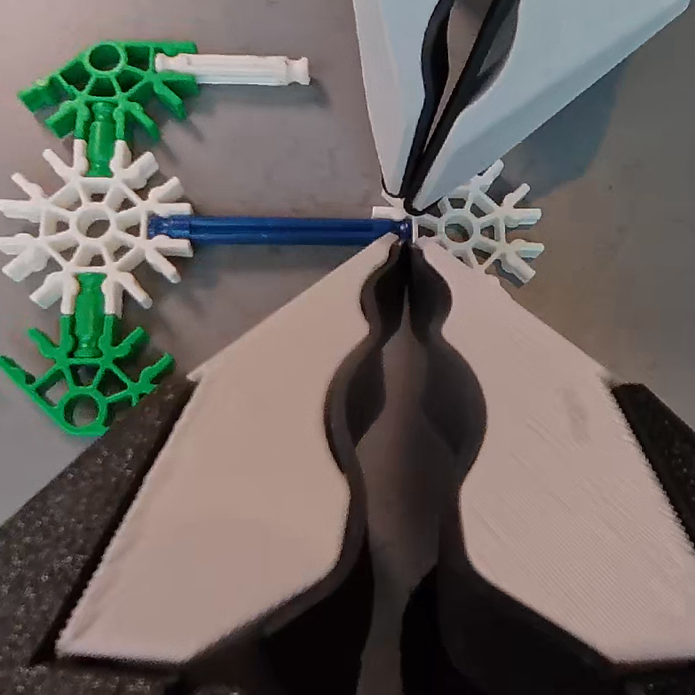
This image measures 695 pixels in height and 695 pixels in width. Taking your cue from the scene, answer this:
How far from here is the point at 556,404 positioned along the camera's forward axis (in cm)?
9.2

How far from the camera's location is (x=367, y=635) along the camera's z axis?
0.144m

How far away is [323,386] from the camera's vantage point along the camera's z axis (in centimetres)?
9.7

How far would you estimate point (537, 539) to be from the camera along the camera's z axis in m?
0.074

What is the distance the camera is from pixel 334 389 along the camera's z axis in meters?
0.096
